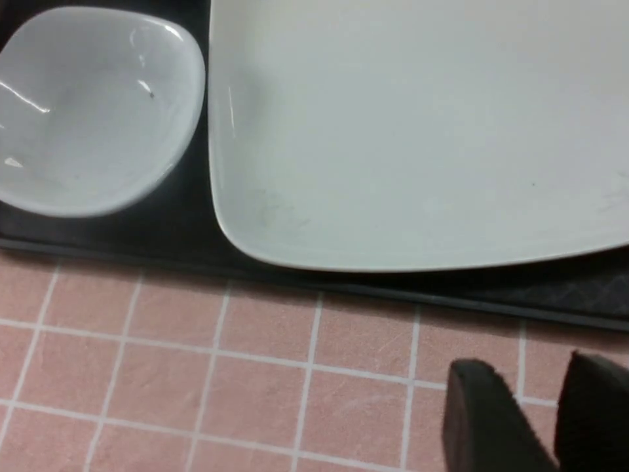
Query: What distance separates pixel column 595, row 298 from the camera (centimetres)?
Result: around 29.2 cm
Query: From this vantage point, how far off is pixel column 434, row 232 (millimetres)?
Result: around 307 mm
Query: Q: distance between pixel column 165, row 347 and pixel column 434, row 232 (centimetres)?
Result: around 15.2 cm
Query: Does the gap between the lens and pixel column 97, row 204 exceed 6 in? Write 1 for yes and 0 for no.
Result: 1
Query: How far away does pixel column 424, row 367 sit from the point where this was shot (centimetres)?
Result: around 29.3 cm
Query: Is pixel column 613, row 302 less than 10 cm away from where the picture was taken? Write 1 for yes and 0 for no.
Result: 0
